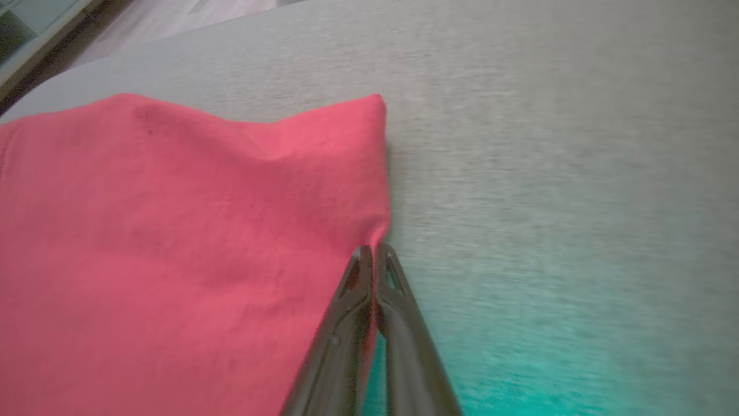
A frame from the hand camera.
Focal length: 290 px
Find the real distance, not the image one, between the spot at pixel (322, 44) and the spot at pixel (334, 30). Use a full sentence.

The actual distance between the spot at pixel (322, 44) and the spot at pixel (334, 30) is close to 0.7 inches.

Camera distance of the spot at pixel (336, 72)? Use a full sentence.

Relative to the camera, the spot at pixel (336, 72) sits at a depth of 6.3 inches.

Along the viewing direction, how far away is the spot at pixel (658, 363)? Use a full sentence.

In this image, the depth of the spot at pixel (658, 363) is roughly 2.9 inches.

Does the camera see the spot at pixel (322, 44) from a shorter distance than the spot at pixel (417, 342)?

no

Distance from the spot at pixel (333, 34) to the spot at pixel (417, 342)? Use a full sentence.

The estimated distance from the spot at pixel (333, 34) to the spot at pixel (417, 342) is 8.0 inches.

